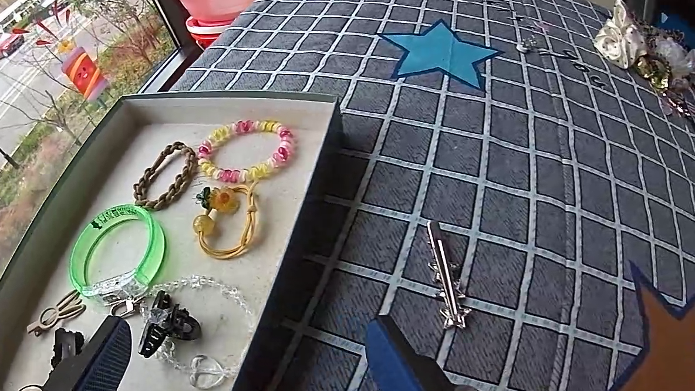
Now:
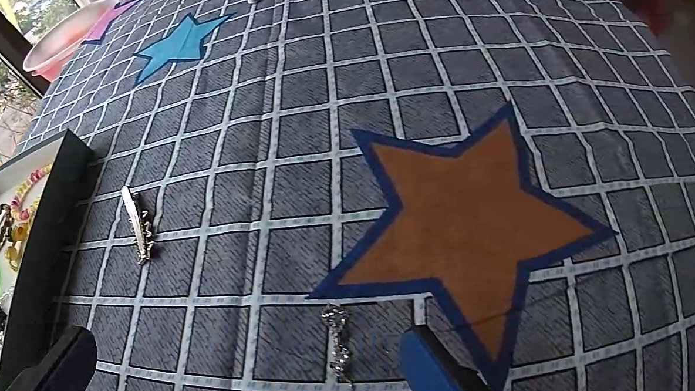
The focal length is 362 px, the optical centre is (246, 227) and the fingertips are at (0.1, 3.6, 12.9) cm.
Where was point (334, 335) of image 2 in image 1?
out of view
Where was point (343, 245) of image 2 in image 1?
[616, 370]
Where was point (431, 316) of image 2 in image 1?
out of view
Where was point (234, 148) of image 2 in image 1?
[546, 231]
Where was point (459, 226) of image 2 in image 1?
[670, 379]
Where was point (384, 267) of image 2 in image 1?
out of view
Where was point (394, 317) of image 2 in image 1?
out of view
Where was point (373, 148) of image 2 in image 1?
[640, 288]
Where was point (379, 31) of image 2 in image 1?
[642, 164]
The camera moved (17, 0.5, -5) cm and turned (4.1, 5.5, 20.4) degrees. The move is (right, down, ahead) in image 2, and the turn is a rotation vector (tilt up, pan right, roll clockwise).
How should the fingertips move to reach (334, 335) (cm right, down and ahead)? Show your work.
Same point in image 1: out of view, so can't triangulate
Depth by eye ≈ 15.6 cm
Right of the camera ≈ 4.0 cm
Down from the camera ≈ 4.9 cm
Offset = (right, down, depth) − fingertips = (4.0, 4.9, 15.6) − (0.1, 3.6, 12.9) = (3.9, 1.3, 2.7) cm
If I closed now, would that point be between the fingertips? no
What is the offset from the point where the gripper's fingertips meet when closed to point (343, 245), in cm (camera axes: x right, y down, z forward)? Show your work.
Same point in image 1: (616, 370)
Lens distortion: too large to triangulate
Depth by eye ≈ 17.5 cm
Right of the camera = (x − centre x) × depth / focal length = (343 − 246) × 17.5 / 362 = 4.7 cm
Down from the camera = (y − centre y) × depth / focal length = (245 − 227) × 17.5 / 362 = 0.9 cm
Offset = (right, down, depth) − fingertips = (4.7, 0.9, 17.5) − (0.1, 3.6, 12.9) = (4.6, -2.7, 4.6) cm
If I closed now, would that point be between the fingertips? no
